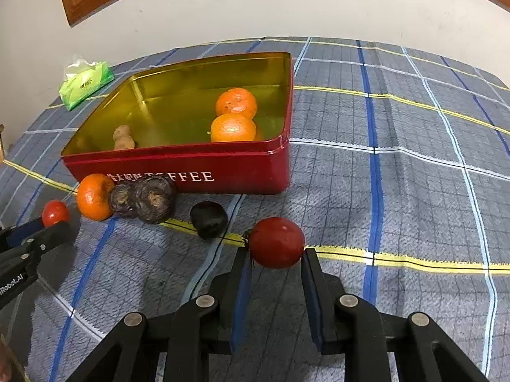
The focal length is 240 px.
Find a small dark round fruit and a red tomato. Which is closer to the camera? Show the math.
Small dark round fruit: pixel (208, 216), depth ≈ 15.3 cm
Red tomato: pixel (275, 241), depth ≈ 11.1 cm
Depths: 11.1 < 15.3
Answer: red tomato
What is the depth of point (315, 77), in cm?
30.8
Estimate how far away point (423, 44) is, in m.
0.477
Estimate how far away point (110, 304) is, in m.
0.133
